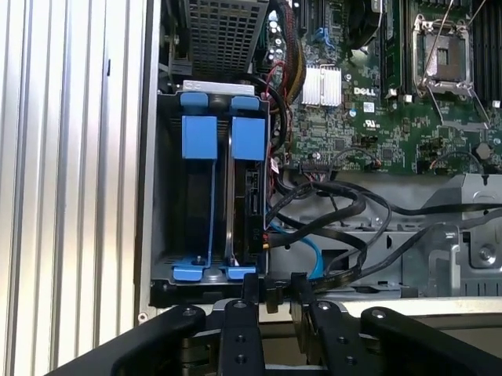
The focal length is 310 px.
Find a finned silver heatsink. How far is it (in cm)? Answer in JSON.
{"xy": [323, 78], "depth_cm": 34.0}
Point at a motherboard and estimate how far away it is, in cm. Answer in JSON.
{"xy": [373, 102], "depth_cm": 35.4}
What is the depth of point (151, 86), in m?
0.172
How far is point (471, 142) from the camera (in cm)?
36.9
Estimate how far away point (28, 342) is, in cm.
29.9
